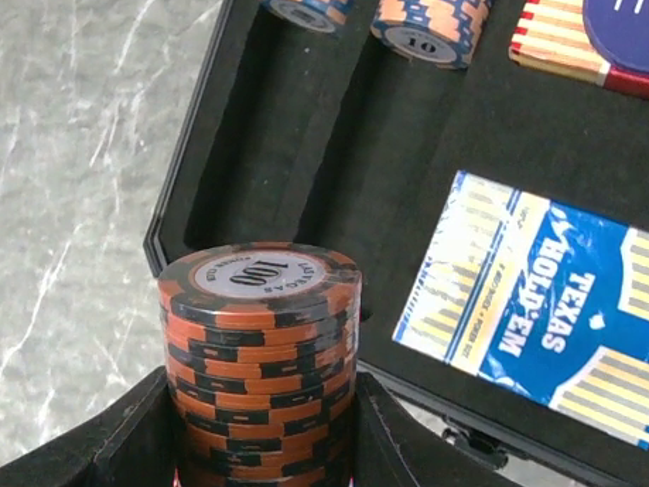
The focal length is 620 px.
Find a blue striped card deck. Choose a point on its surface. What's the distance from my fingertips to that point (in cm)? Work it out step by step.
Where the fingertips would meet: pixel (264, 381), depth ~ 14.9 cm
Blue striped card deck: pixel (562, 303), depth ~ 20.3 cm
Forward = object depth - fingertip depth = 20.3 - 14.9 = 5.4 cm
Right of the fingertips ~ 9.7 cm
Down from the fingertips ~ -1.9 cm
Straight-line distance = sqrt(forward**2 + right**2 + down**2) = sqrt(5.4**2 + 9.7**2 + (-1.9)**2) = 11.3 cm
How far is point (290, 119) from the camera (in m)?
0.271
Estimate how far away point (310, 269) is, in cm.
12.3
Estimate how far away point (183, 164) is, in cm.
26.9
